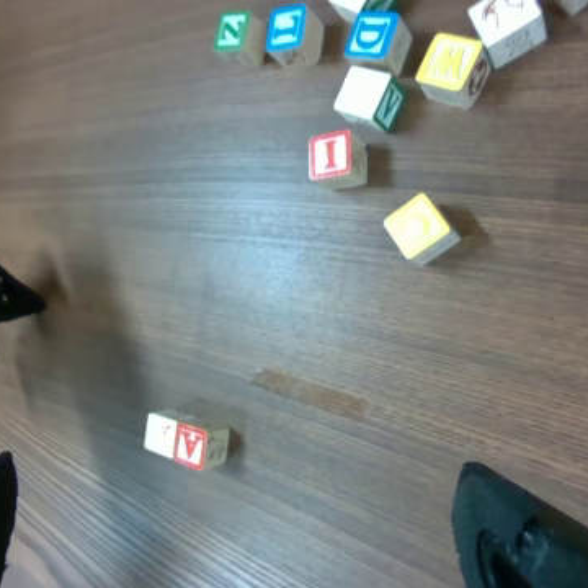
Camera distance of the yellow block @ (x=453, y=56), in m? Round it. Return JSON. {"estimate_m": 0.31}
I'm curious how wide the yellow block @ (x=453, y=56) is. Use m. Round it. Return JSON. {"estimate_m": 0.03}
